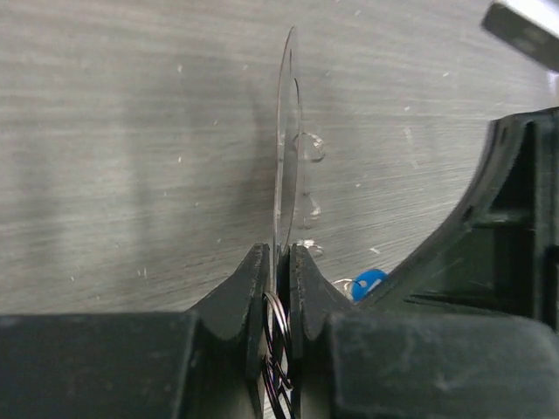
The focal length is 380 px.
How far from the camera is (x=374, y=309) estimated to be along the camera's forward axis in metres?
0.165

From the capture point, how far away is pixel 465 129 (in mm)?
382

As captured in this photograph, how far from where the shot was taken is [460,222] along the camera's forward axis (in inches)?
5.82

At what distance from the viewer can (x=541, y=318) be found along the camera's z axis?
0.430 feet

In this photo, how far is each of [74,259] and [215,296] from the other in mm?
104

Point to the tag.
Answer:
[368,283]

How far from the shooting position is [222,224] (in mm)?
211

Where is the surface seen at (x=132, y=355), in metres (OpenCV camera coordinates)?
(-0.013, 0.012, 0.032)

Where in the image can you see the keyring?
[287,157]

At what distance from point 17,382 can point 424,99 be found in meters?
0.372

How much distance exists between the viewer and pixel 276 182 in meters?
0.230

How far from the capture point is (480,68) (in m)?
0.424

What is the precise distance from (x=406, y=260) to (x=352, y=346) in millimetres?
145

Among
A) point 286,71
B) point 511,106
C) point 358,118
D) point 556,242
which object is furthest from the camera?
point 511,106

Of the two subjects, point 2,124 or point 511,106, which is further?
point 511,106

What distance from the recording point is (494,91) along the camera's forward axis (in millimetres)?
435

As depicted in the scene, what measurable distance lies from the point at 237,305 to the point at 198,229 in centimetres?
12.0

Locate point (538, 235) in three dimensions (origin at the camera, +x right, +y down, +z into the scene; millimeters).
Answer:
(89, 9, 128)

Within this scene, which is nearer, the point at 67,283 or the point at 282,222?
the point at 67,283
